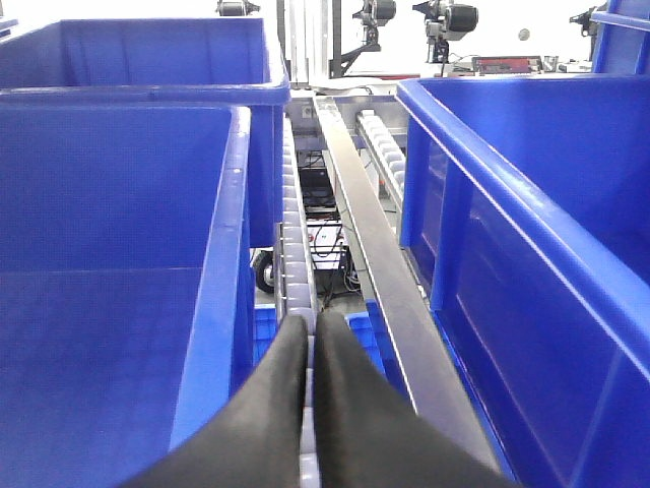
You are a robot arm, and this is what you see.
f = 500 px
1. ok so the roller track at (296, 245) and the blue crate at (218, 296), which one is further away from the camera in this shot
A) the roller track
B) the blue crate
A)
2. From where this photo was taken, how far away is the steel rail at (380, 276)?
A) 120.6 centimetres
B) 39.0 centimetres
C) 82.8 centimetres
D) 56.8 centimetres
B)
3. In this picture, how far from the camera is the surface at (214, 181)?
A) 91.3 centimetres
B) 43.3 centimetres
B)
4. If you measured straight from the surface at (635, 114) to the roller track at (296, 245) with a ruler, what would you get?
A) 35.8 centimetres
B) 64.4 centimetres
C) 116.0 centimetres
A)
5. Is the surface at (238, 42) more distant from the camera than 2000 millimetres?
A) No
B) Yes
A)
